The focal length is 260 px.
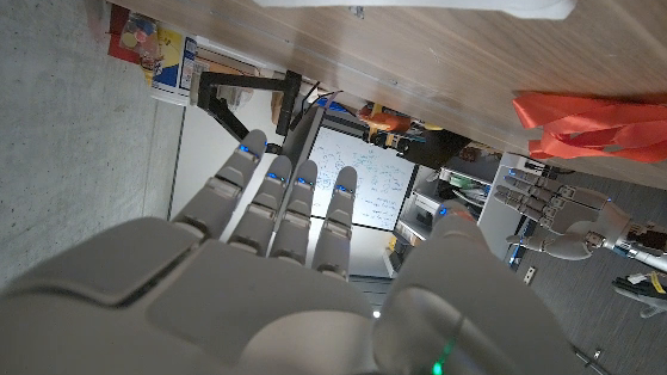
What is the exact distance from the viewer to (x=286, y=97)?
75.2 cm

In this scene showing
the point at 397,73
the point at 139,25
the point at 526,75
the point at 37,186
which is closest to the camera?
the point at 526,75

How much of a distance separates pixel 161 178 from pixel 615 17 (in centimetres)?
224.9

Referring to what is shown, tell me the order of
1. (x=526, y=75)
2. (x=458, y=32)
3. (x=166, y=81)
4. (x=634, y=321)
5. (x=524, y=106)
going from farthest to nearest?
(x=634, y=321)
(x=166, y=81)
(x=524, y=106)
(x=526, y=75)
(x=458, y=32)

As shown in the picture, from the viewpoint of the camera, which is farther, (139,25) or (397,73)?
(139,25)

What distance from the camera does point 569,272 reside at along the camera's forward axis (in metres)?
1.839

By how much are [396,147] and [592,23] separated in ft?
2.922

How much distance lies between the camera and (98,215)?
3.386 ft

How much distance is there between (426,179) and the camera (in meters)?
2.666

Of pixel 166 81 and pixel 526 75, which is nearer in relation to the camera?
pixel 526 75

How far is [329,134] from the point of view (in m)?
2.267

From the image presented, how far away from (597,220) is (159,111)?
6.071 feet

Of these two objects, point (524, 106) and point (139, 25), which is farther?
point (139, 25)

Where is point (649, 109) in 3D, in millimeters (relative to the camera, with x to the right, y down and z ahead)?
(287, -65, 236)

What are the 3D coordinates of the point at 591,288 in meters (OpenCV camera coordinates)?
(1.705, 0.617, 1.701)

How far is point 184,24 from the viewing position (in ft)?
1.799

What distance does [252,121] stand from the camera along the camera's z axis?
2340 mm

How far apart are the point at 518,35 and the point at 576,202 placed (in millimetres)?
446

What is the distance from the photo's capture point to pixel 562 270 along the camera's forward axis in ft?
6.178

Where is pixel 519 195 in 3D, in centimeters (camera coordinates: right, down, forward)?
(40.7, 1.6, 57.0)

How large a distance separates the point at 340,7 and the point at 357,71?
0.227 metres

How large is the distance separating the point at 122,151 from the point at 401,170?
6.663ft

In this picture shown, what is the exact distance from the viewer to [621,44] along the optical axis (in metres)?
0.180
